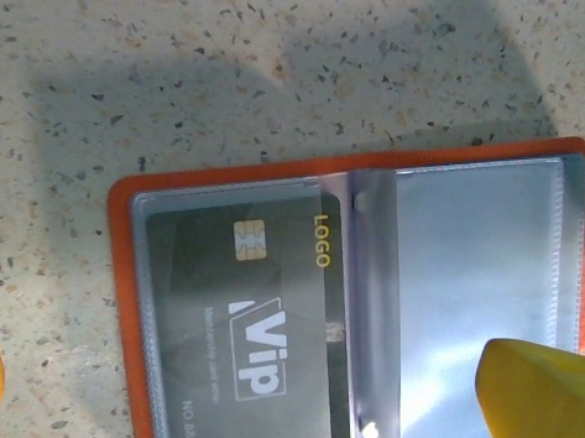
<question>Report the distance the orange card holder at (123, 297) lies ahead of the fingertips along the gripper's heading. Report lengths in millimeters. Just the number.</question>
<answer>40</answer>
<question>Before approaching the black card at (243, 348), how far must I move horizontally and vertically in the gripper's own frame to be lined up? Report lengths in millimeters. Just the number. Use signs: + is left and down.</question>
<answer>-1, +31</answer>
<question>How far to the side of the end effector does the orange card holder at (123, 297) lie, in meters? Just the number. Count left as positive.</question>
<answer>+0.033</answer>
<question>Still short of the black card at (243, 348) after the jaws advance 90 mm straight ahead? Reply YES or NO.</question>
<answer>NO.</answer>
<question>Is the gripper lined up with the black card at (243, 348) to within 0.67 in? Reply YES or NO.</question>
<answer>NO.</answer>
